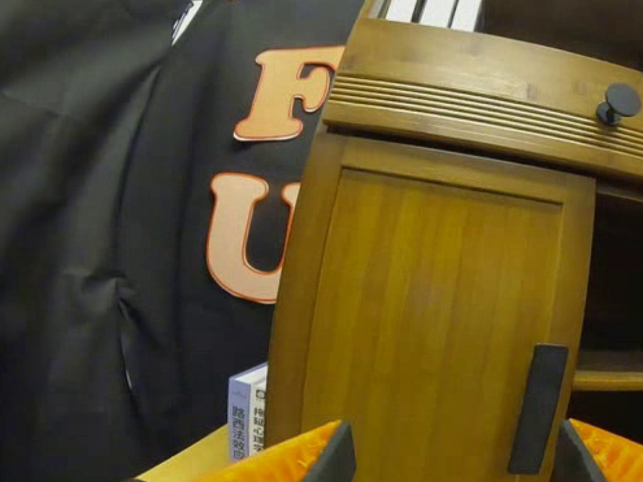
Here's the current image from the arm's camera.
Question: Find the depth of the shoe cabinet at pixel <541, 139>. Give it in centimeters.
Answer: 32.6 centimeters

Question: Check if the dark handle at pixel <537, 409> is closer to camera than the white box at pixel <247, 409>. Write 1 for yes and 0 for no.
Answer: 1

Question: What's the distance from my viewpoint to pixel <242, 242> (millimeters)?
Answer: 968 millimeters

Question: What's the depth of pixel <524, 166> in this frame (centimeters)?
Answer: 33.4 centimeters

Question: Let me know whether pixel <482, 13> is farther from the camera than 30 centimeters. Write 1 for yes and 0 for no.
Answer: 1

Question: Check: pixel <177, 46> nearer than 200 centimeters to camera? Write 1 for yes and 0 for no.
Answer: 1

